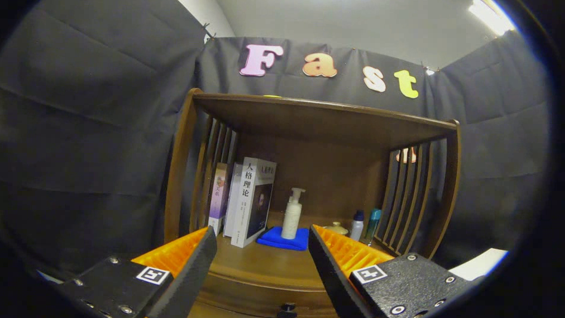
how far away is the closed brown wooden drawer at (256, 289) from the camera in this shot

Approximately 0.283 meters.

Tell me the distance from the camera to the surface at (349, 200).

About 0.630 meters.

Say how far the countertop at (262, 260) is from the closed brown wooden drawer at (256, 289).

Straight line: 0.115 meters.

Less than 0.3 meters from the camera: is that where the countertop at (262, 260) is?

no

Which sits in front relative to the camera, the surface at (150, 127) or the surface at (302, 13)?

Looks like the surface at (150, 127).

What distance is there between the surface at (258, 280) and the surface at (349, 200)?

The distance is about 0.434 meters.

